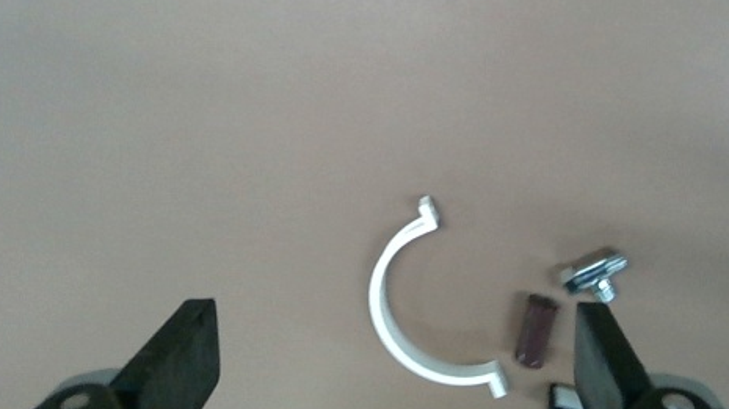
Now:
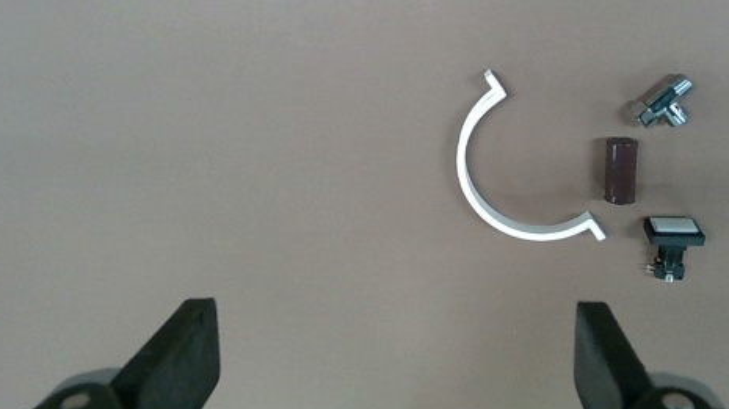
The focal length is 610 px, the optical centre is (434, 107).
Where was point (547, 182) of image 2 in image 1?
[460, 322]
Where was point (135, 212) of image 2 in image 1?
[43, 242]
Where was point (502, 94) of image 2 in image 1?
[434, 225]
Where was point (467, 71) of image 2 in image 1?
[406, 190]
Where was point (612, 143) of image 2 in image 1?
[533, 301]
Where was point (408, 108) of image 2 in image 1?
[338, 212]
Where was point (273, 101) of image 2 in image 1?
[206, 169]
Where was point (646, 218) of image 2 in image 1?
[552, 384]
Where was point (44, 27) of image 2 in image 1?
out of view
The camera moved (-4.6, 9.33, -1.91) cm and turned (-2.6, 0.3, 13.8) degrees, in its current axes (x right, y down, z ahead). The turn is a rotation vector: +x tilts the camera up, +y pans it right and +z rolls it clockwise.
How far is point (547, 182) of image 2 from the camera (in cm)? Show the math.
Match in image 1: (460, 322)
Lens distortion: small
Corrected for the turn = (460, 322) rotated by (2.6, -0.3, -13.8) degrees = (503, 280)
Shift in y = 280 − 182 = 98 px
Pixels from centre = 280 − 107 = 173 px
Depth = (focal length × move down − pixels from centre × move ahead) ÷ shift = (610 × 9.33 − 173 × (-1.91)) ÷ 98 = (5691.3 − (-330.43)) ÷ 98 = 6021.73 ÷ 98 = 61.4 cm
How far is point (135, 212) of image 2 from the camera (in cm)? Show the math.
Match in image 1: (43, 242)
Lens distortion: small
Corrected for the turn = (43, 242) rotated by (2.6, -0.3, -13.8) degrees = (83, 302)
Shift in y = 302 − 212 = 90 px
Pixels from centre = 302 − 107 = 195 px
Depth = (focal length × move down − pixels from centre × move ahead) ÷ shift = (610 × 9.33 − 195 × (-1.91)) ÷ 90 = (5691.3 − (-372.45)) ÷ 90 = 6063.75 ÷ 90 = 67.4 cm
